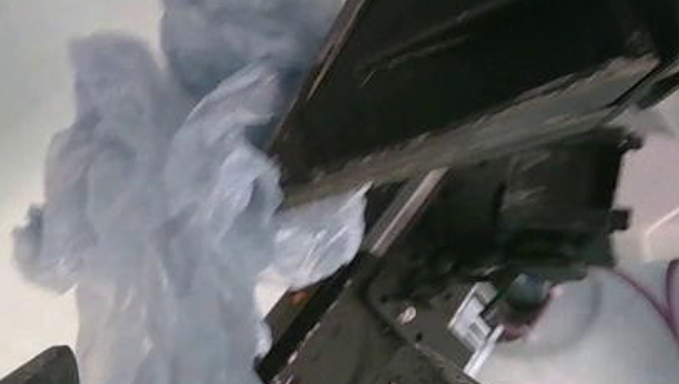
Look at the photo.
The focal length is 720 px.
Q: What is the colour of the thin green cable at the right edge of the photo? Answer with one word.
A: Pink
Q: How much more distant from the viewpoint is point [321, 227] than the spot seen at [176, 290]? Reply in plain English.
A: Point [321, 227] sits deeper in the scene than the spot seen at [176, 290], by 0.026 metres.
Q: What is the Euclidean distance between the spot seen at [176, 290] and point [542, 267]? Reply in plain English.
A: The 3D distance between the spot seen at [176, 290] and point [542, 267] comes to 0.348 metres.
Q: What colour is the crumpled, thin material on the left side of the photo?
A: The crumpled material is a pale bluish grey.
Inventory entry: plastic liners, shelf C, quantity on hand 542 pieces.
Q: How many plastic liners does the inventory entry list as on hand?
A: The entry lists 542 pieces on hand.
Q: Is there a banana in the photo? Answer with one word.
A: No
